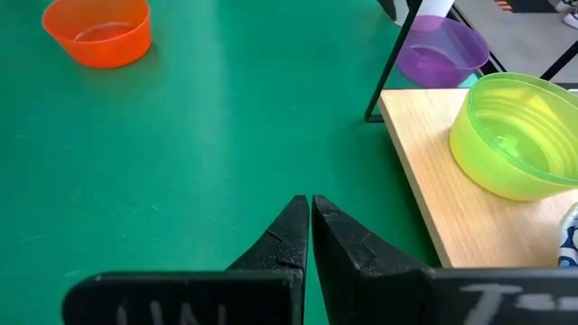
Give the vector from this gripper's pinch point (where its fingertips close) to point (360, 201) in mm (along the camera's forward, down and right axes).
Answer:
(170, 18, 54)

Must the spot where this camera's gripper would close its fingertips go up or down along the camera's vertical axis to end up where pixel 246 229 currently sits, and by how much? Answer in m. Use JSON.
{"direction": "down", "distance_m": 0.039}

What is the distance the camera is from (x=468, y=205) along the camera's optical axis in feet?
0.78

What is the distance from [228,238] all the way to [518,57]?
2.04 metres

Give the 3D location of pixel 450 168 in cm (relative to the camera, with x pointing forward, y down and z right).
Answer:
(25.7, 0.5, 13.8)

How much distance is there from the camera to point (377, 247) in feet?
0.23

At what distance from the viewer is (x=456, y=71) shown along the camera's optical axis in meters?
0.36

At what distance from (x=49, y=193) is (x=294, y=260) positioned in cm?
28.8

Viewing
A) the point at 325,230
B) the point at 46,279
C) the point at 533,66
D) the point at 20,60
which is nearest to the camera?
the point at 325,230

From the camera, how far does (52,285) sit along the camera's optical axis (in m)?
0.22

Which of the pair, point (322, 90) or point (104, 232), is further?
point (322, 90)

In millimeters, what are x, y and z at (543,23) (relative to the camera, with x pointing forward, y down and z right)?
(1889, -902, 1614)

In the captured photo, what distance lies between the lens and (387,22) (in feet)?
1.50

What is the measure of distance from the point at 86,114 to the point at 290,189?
0.23 metres

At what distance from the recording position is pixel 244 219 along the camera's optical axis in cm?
25.9

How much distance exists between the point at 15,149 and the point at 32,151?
0.02m

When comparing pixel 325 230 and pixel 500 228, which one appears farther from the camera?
pixel 500 228

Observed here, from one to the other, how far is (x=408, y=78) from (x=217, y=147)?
265mm

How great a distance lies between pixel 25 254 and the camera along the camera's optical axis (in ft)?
0.75

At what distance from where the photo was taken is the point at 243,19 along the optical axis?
0.43 meters

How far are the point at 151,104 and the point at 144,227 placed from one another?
0.14m

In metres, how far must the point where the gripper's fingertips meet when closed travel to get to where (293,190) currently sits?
0.17

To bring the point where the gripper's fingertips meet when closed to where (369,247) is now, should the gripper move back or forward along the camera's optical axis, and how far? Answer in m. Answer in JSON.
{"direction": "back", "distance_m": 0.040}

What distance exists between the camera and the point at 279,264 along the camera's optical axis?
0.201 feet

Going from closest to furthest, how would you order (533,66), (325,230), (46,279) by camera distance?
(325,230)
(46,279)
(533,66)

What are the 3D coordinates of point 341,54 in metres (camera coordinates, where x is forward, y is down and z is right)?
(0.402, -0.148, 0.068)
